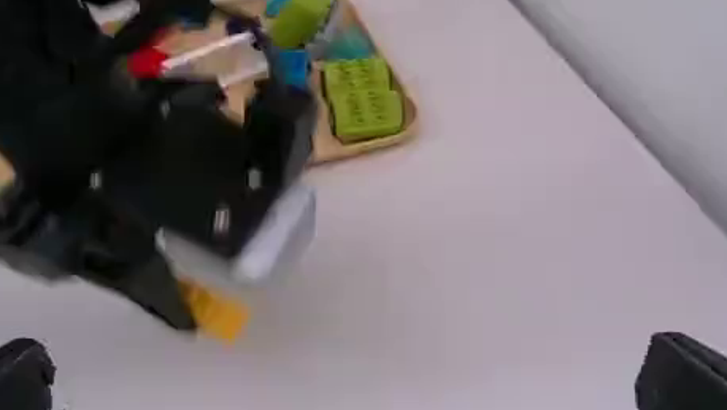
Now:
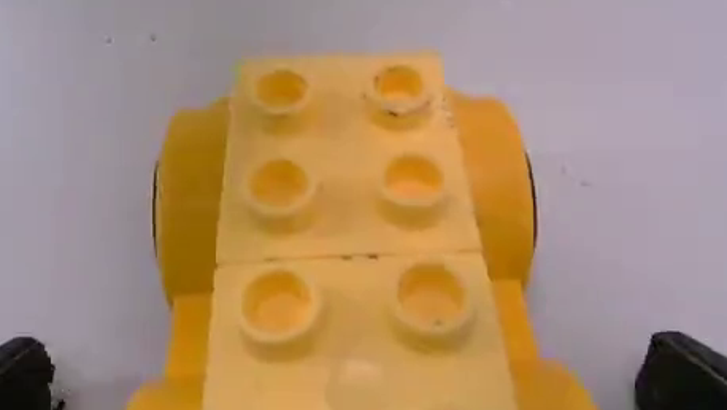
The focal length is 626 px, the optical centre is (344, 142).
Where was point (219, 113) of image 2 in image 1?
out of view
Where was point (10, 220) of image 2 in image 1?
out of view
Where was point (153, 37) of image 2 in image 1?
out of view
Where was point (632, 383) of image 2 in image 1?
on the gripper
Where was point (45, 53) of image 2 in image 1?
out of view
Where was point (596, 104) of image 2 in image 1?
out of view
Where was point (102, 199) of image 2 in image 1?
out of view
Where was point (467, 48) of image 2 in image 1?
out of view
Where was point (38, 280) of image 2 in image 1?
out of view
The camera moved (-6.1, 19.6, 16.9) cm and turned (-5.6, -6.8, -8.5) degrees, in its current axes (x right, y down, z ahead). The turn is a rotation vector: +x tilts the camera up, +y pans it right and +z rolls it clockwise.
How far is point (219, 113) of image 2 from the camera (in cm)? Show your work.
In image 1: out of view, so can't triangulate
Depth by eye ≈ 10.3 cm
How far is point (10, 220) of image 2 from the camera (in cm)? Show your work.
In image 1: out of view, so can't triangulate
Depth by eye ≈ 12.6 cm
